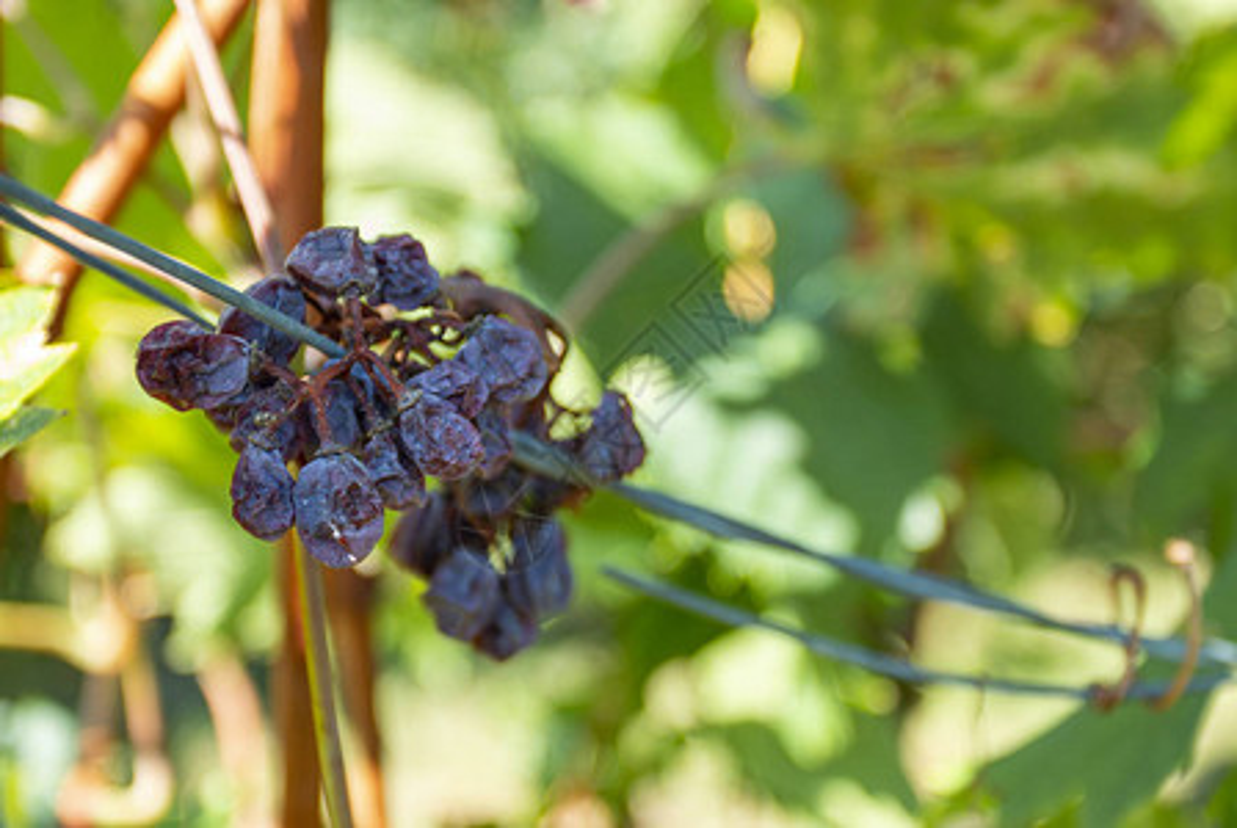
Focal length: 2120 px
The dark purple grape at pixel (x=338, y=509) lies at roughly 245 millimeters from the camera.
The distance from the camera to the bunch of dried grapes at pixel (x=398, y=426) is 250 millimeters.
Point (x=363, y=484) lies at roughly 246 millimeters from the camera.
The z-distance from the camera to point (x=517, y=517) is 285 millimeters.
